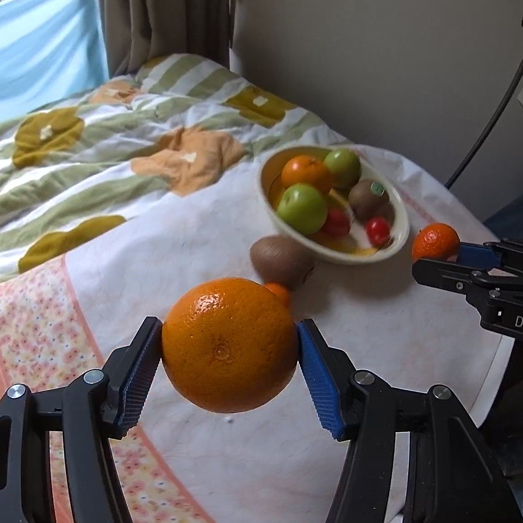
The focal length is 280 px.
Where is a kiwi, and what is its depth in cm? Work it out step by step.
Pixel: (280, 260)
Edge pixels: (254, 243), (306, 279)
Apparent span = √((306 - 254)² + (279 - 243)²) = 63 px
Actual span ≈ 5.9 cm
Depth = focal length · actual span / apparent span = 280 · 5.9 / 63 = 26.2 cm
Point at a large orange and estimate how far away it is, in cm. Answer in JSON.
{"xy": [227, 335], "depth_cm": 9.5}
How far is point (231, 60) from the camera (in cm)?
119.1
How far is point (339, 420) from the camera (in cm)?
6.3
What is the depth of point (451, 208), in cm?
32.9
